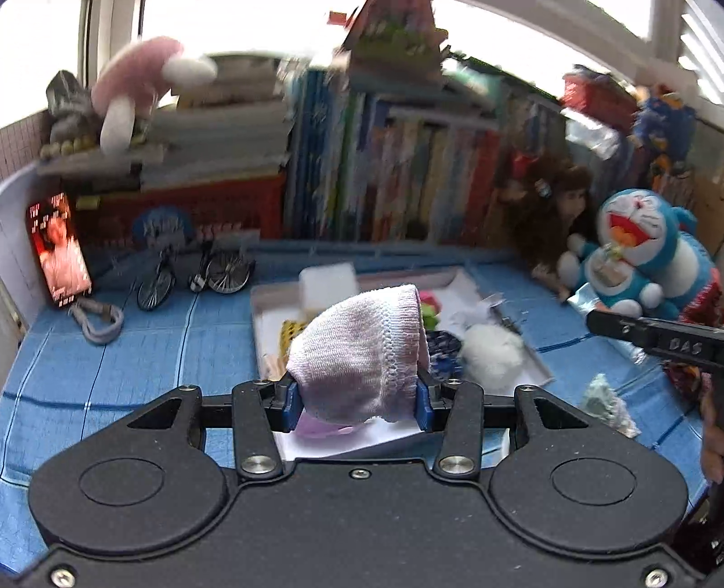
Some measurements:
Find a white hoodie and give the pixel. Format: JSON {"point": null}
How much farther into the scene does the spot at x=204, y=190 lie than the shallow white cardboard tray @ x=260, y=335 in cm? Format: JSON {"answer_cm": 6.2}
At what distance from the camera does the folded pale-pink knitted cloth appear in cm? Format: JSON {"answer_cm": 12.4}
